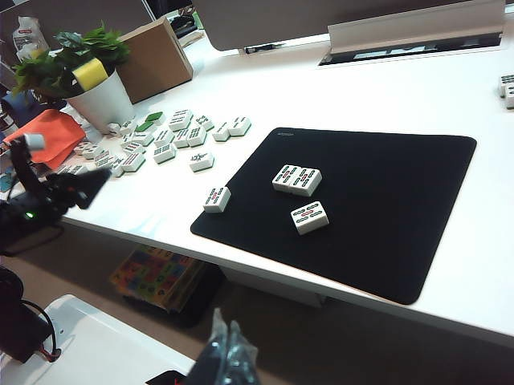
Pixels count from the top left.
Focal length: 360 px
Q: With equal real widths, which would appear narrower in the image: the lone tile @ [218, 200] or the potted plant?
[A] the lone tile [B] the potted plant
A: B
Q: Starting at the lone tile @ [218, 200] and applying the offset to the potted plant twice, on which side of the potted plant do you land, right or left?
[A] left [B] right
A: A
Q: Flicking between left and right images of a stereo camera here, which would appear to jump more: the lone tile @ [218, 200] or the potted plant?
[A] the potted plant [B] the lone tile
A: B
Q: If we cropped this photo down to only its left half, would the potted plant still be in it?
[A] yes [B] no
A: A
